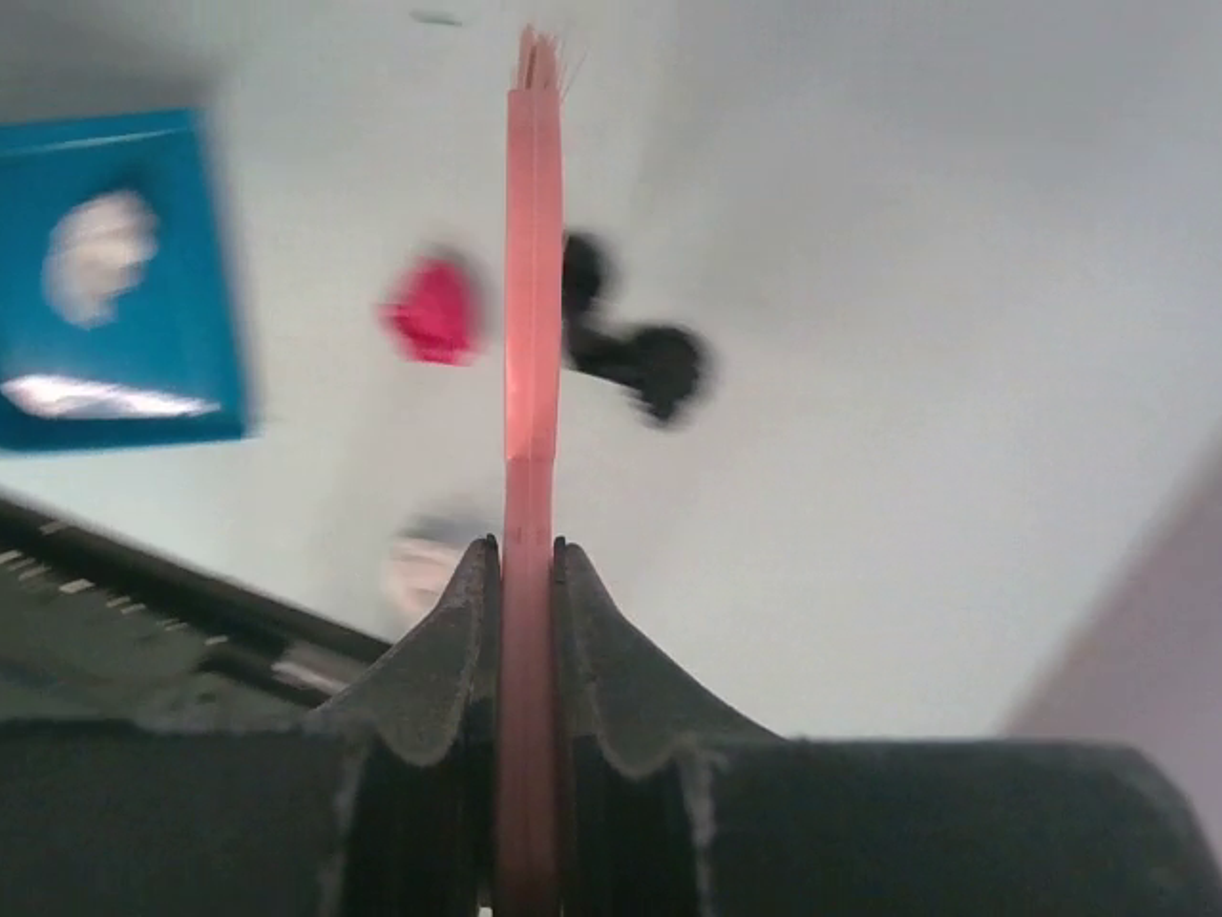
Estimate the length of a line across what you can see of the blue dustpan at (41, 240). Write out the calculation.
Physical span ~ 12.8 cm
Opposite edges: (33, 126), (58, 447)
Span in pixels = sqrt((58 - 33)**2 + (447 - 126)**2) = 322 px
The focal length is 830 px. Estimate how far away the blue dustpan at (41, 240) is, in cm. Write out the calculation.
Distance = focal length * physical span / span in pixels = 830 * 12.8 / 322 = 33.0 cm
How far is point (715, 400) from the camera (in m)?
0.34
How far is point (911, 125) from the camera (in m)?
0.30
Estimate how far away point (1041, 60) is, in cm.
29.6
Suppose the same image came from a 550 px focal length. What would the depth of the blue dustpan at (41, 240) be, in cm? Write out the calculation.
Distance = focal length * physical span / span in pixels = 550 * 12.8 / 322 = 21.9 cm
